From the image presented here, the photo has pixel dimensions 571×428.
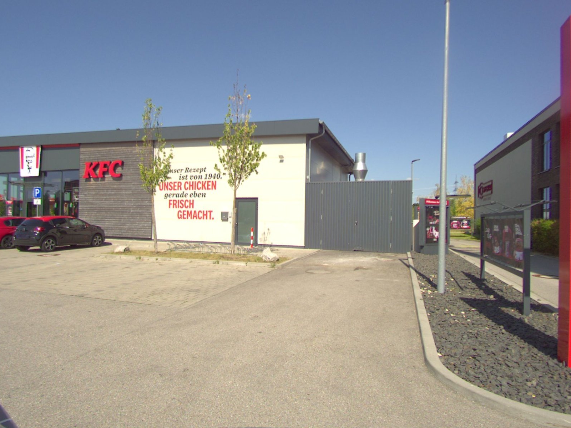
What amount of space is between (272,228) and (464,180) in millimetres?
60219

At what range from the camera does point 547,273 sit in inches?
406

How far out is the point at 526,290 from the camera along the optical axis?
751 centimetres

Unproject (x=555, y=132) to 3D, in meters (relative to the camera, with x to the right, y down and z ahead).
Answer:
(12.99, -3.83, 18.24)

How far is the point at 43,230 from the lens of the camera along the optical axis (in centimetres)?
1388

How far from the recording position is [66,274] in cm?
906

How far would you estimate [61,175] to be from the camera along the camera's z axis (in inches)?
840

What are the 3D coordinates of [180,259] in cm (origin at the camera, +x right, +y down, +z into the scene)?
(-348, 145, 1155)

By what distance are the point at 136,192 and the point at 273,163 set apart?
8232 millimetres

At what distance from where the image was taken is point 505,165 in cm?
2682

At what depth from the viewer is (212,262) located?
11.2 metres

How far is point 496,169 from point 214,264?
26618 millimetres

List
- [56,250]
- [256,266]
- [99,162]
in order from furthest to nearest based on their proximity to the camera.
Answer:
1. [99,162]
2. [56,250]
3. [256,266]

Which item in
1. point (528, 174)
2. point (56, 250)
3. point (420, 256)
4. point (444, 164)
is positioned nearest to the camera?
point (444, 164)

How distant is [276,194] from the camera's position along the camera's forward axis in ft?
55.6

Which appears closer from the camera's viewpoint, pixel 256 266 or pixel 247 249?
pixel 256 266

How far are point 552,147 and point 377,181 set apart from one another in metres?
9.79

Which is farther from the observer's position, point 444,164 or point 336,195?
point 336,195

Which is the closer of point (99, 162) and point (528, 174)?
point (99, 162)

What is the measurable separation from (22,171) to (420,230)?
24.0 m

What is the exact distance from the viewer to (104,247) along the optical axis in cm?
1651

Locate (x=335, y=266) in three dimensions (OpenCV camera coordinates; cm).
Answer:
(149, 152, 1074)

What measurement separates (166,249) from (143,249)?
1010 millimetres
